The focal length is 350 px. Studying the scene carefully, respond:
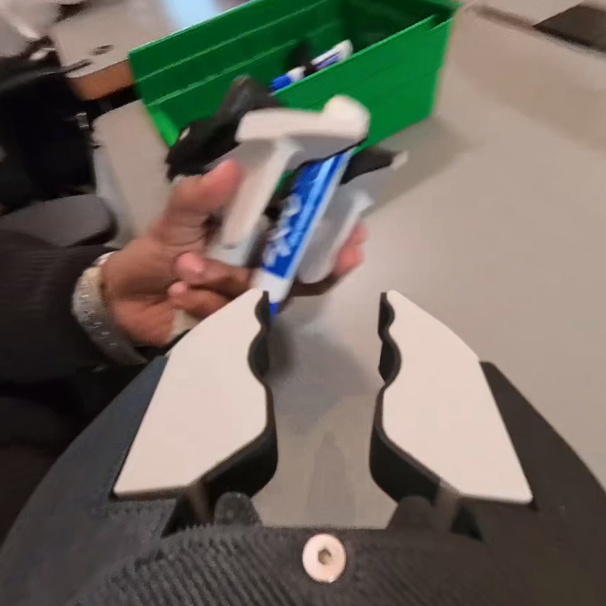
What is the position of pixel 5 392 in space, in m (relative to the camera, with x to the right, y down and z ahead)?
(-0.208, 0.064, 0.264)

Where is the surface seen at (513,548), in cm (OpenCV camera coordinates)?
(3.3, 3.9, 5.2)

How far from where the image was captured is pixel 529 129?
364 mm

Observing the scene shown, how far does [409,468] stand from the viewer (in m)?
0.066

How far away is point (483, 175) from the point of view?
34.0cm

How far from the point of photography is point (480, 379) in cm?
8.4

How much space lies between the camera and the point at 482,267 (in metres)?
0.281

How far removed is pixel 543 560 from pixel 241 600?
0.148 ft

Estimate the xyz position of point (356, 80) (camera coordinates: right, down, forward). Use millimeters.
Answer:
(51, -201, 325)

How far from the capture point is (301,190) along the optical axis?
0.156 meters

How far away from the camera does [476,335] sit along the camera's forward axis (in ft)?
0.820

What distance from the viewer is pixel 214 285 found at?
0.181 meters

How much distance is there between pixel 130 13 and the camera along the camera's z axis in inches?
27.06
